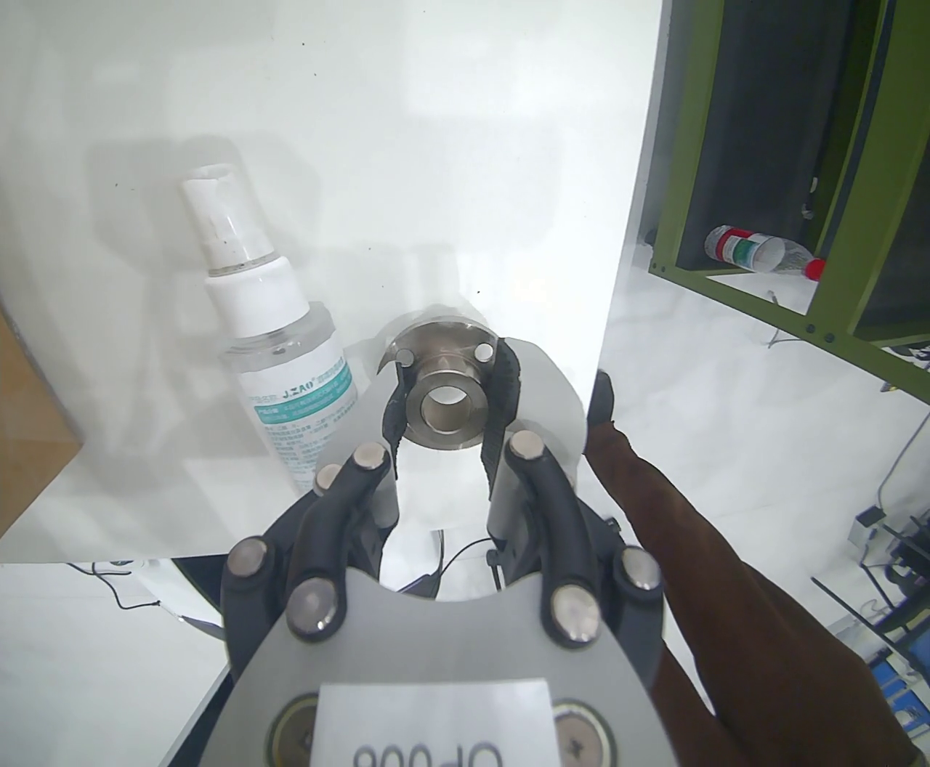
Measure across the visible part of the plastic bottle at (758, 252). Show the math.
Physical size ≈ 6.7 cm
Edges: (754, 272), (762, 234)
Apparent size = √((762 - 754)² + (272 - 234)²) = 39 px
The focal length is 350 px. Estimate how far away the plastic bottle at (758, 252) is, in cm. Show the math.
Depth = focal length · physical size / apparent size = 350 · 6.7 / 39 = 60.1 cm
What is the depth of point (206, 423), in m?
0.155
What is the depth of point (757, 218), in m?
0.648
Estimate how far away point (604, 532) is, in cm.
7.5
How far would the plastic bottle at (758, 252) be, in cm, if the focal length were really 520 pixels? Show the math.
Depth = focal length · physical size / apparent size = 520 · 6.7 / 39 = 89.3 cm
